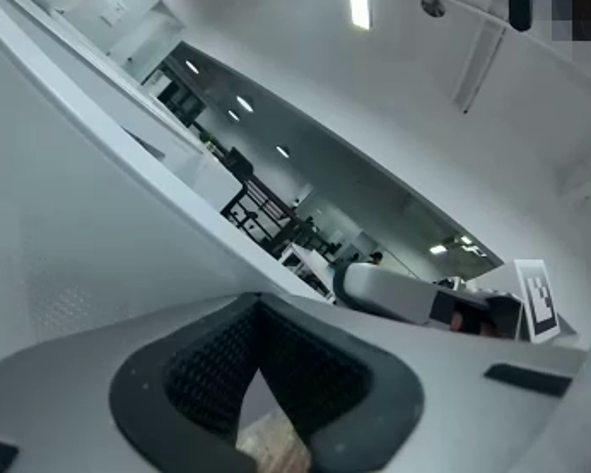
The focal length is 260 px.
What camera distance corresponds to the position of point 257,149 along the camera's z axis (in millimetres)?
5679

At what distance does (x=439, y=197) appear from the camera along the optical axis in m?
3.156

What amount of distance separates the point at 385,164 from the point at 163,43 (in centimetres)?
509.3

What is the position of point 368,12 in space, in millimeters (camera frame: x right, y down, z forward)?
(763, -2006, 1800)

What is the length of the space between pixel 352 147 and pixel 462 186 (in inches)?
60.77

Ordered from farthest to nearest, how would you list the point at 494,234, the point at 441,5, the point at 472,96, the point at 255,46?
the point at 255,46 → the point at 494,234 → the point at 472,96 → the point at 441,5

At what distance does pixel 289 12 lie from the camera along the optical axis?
3.376m

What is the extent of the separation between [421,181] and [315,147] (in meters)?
2.962

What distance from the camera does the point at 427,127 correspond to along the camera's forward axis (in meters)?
3.166

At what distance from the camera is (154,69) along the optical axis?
13.390ft

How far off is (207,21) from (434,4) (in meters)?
5.112

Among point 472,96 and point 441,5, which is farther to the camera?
point 472,96

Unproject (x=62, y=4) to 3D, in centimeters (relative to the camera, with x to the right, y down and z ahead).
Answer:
(-21.7, -20.5, 11.5)

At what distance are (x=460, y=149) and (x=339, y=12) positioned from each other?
2.595 m

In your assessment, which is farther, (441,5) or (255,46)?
(255,46)

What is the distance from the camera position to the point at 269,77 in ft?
12.036

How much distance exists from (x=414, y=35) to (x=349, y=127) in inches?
59.22

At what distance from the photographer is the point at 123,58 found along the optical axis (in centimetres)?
368.0

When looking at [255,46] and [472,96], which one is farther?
[255,46]

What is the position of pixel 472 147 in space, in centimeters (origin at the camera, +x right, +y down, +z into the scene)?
(239.7, -104.7, 302.6)

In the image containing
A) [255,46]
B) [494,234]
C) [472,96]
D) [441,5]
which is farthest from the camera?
[255,46]

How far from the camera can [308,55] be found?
11.703 ft

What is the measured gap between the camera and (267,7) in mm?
3568
